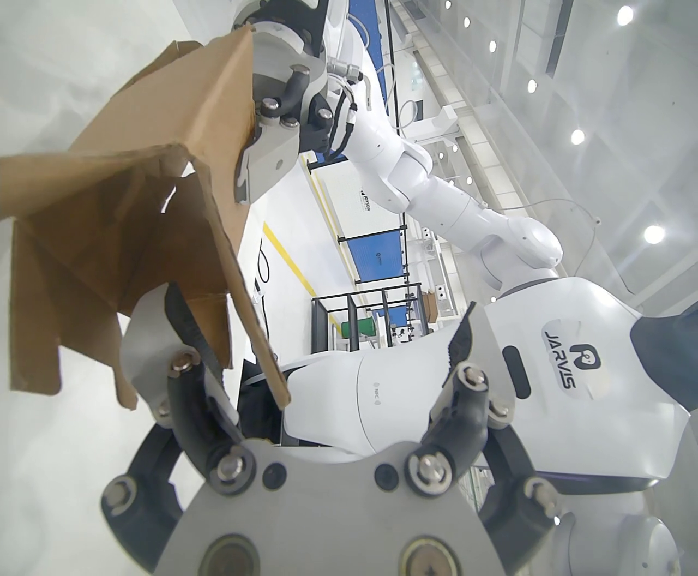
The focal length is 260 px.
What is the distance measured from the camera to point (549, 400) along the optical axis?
299 millimetres

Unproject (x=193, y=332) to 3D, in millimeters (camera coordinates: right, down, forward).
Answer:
(-51, 15, 94)

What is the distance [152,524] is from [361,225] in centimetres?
402.5

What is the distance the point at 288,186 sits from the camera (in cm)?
253.5

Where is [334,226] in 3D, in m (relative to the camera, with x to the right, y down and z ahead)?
(0.012, -0.991, 3.969)

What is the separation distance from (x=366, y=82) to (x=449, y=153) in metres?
5.995

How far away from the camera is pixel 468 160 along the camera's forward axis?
15.896 ft

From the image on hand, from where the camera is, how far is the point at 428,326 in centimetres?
229.1

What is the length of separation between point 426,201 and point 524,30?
518.3 cm

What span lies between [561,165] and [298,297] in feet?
13.186

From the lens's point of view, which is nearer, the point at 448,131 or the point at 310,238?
the point at 310,238

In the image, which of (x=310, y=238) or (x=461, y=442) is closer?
(x=461, y=442)

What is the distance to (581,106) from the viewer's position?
2.899m

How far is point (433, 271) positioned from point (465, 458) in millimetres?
5215

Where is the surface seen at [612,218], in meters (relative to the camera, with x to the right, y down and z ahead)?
(3.293, -0.871, 2.857)

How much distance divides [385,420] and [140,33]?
0.653m

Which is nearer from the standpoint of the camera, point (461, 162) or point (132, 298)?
point (132, 298)

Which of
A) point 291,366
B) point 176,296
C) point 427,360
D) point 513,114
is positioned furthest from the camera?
point 513,114

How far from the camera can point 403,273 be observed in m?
4.474

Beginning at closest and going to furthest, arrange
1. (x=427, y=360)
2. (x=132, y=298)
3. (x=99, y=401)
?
(x=132, y=298), (x=99, y=401), (x=427, y=360)

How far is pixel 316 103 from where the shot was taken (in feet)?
0.467

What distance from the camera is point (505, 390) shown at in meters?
0.083

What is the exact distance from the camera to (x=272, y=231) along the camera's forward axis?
6.690ft
